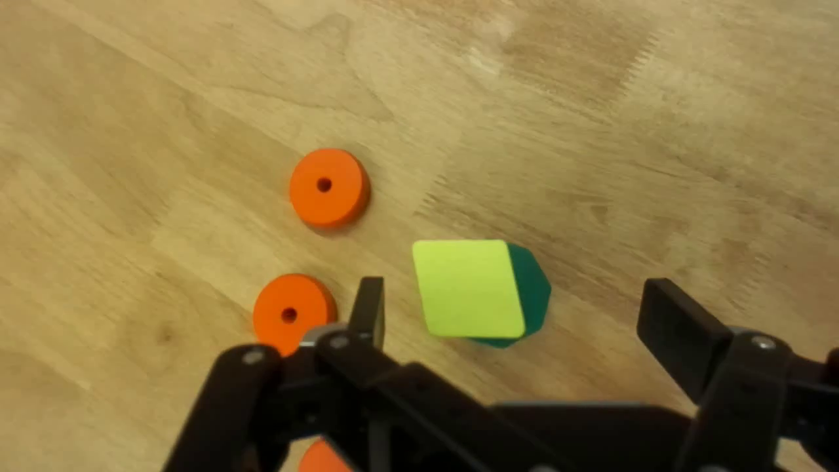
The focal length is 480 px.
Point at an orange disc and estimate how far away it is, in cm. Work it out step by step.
Location: (330, 184)
Edges: (290, 188), (370, 188)
Span in the image = 370 − 290 = 80 px
True span ≈ 3.7 cm
Distance = focal length × true span ÷ span in the image = 480 × 3.7 ÷ 80 = 22.2 cm
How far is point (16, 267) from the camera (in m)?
0.253
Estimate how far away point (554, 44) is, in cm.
22.0
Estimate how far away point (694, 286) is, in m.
0.196
